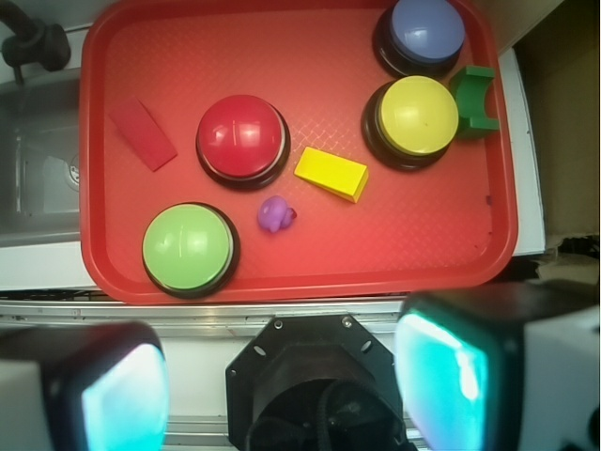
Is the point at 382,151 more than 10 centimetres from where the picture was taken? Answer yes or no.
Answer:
yes
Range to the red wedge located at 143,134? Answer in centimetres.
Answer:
It's about 29.0 centimetres away.
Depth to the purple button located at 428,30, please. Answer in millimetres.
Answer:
Close to 275 millimetres.
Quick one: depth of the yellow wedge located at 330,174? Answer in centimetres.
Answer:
About 28.1 centimetres from the camera.
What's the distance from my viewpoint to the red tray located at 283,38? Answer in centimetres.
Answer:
I'd estimate 30.3 centimetres.
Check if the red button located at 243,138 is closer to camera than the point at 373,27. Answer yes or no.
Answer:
yes
